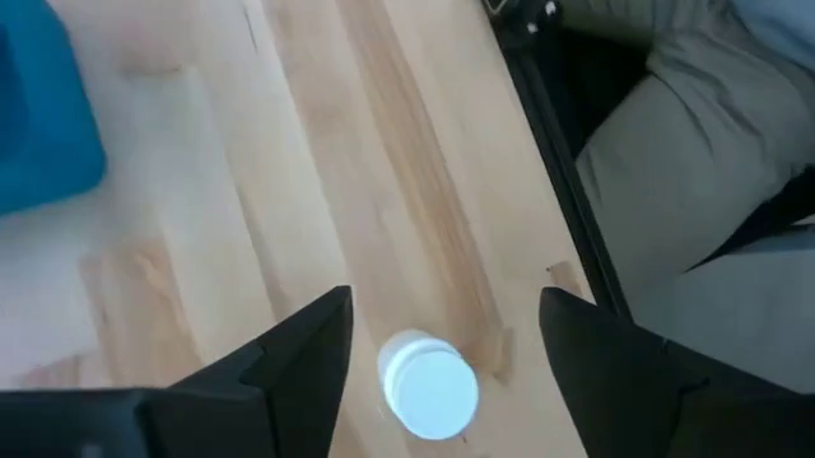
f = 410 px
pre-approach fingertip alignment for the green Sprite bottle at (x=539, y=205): not in the image
standing bottle pixel: (x=432, y=383)
